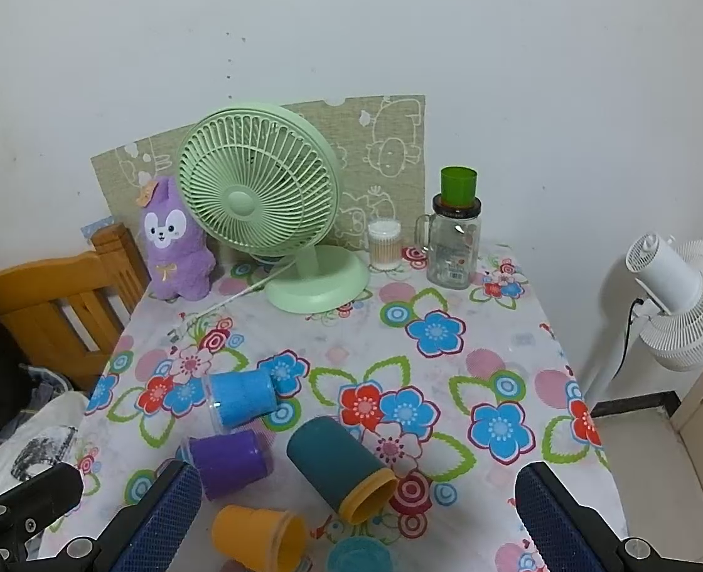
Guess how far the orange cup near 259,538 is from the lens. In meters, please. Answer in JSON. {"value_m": 0.262}
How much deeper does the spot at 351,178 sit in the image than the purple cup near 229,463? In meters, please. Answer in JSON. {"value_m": 0.310}
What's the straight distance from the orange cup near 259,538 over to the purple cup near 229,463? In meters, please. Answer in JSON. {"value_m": 0.094}
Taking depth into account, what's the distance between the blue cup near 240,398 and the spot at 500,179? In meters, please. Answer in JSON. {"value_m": 0.556}
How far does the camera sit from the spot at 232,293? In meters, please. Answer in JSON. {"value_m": 0.655}
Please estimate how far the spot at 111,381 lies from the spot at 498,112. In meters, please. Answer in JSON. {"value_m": 0.760}
